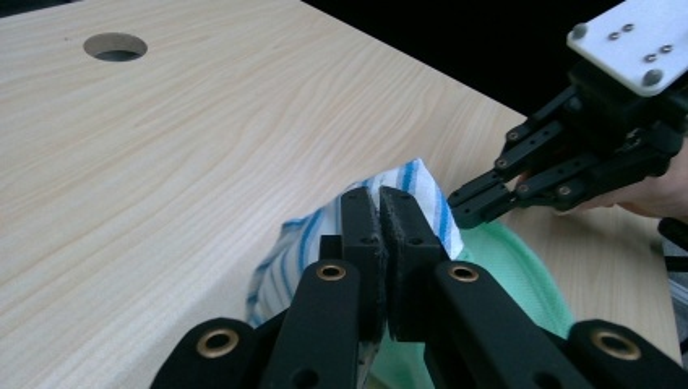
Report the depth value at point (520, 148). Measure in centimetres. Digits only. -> 23.7
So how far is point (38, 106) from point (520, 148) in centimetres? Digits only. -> 34.2
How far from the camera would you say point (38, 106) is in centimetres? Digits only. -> 25.3
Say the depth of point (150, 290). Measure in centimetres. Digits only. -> 19.0
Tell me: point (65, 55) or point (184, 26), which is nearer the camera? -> point (65, 55)
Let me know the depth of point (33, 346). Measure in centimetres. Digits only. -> 16.3
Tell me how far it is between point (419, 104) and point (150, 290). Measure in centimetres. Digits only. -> 30.6
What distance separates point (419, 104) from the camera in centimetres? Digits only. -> 38.0
